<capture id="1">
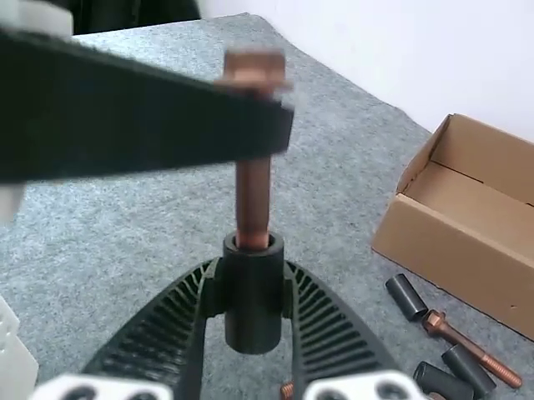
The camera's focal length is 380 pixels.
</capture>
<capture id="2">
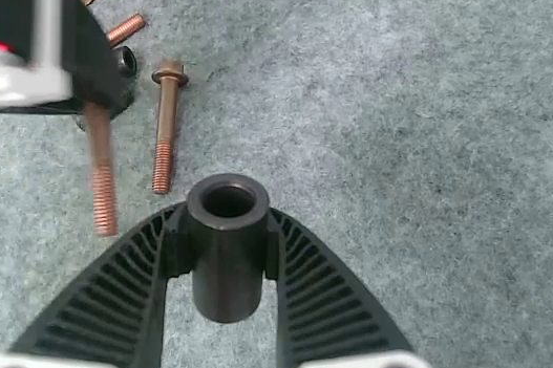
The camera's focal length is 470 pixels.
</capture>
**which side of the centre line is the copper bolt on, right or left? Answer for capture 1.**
Right.

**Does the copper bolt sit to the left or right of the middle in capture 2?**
Left.

